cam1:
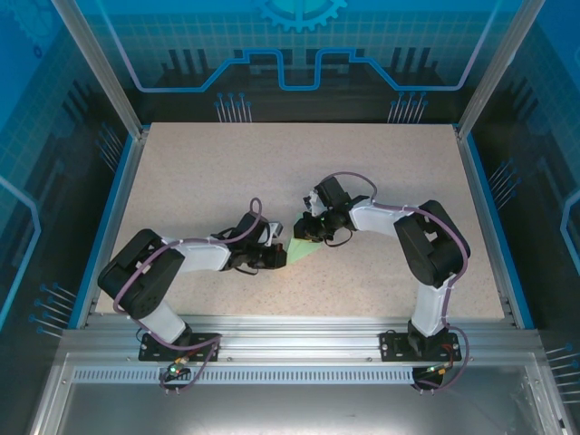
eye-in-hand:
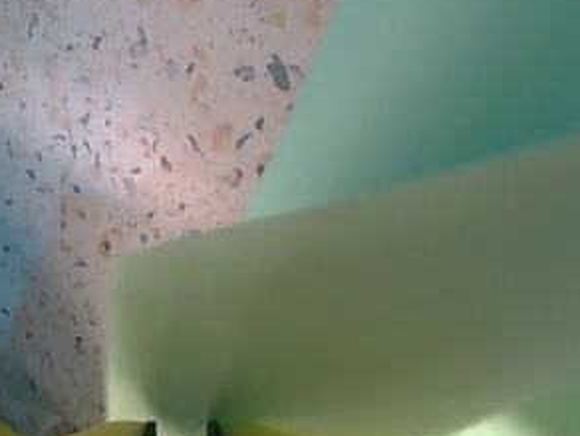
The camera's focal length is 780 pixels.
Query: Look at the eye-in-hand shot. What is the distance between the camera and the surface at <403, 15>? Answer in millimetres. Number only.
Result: 98
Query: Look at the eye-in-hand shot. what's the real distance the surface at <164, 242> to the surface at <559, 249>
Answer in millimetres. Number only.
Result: 63
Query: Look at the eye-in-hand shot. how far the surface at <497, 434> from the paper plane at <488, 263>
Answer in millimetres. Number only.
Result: 27
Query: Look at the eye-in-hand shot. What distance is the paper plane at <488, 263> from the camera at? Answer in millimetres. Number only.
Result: 98
